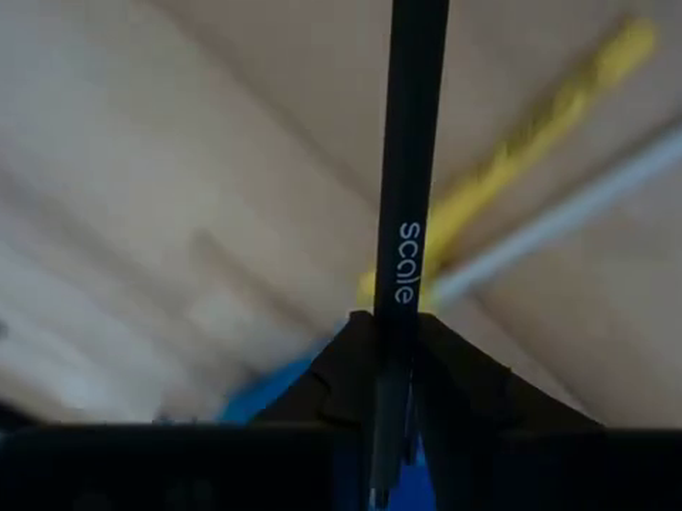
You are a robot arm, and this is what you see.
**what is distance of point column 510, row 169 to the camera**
About 15.4 centimeters.

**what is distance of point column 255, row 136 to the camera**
About 17.1 centimeters.

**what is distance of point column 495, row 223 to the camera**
About 17.4 centimeters.

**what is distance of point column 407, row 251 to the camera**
About 8.3 centimeters.

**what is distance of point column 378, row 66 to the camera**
About 14.5 centimeters.

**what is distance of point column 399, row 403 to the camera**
About 9.4 centimeters.

